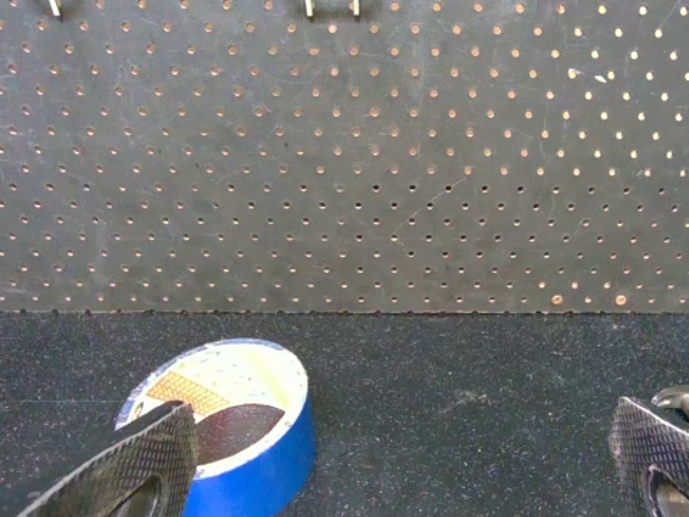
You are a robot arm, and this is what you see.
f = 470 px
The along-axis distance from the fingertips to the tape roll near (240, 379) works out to 5.5 inches.
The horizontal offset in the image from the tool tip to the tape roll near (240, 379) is 4.0 inches left.
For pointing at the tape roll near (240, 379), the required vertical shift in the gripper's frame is down.
